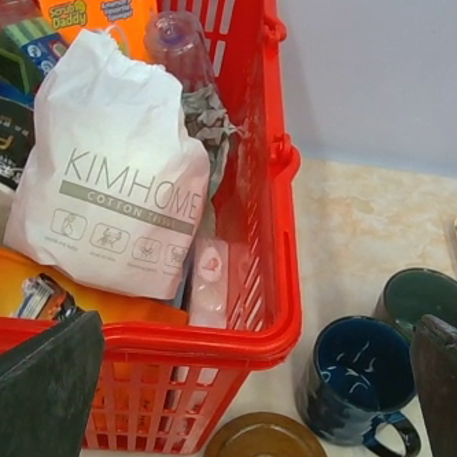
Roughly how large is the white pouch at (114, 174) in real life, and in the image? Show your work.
Real size ~ 16.2 cm
Edge pixels: (90, 286), (140, 62)
Size in pixels = sqrt((140 - 90)**2 + (286 - 62)**2) = 230 px
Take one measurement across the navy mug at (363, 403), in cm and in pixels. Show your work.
Real size ~ 10.8 cm
Edge pixels: (349, 445), (389, 326)
Size in pixels = sqrt((389 - 349)**2 + (445 - 326)**2) = 126 px
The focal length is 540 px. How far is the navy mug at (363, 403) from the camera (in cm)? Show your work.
Depth = focal length * real size / size in pixels = 540 * 10.8 / 126 = 46.3 cm
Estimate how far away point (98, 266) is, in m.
0.351
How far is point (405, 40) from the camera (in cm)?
61.2
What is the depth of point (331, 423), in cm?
44.0
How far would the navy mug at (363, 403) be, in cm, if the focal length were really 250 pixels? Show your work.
Depth = focal length * real size / size in pixels = 250 * 10.8 / 126 = 21.4 cm
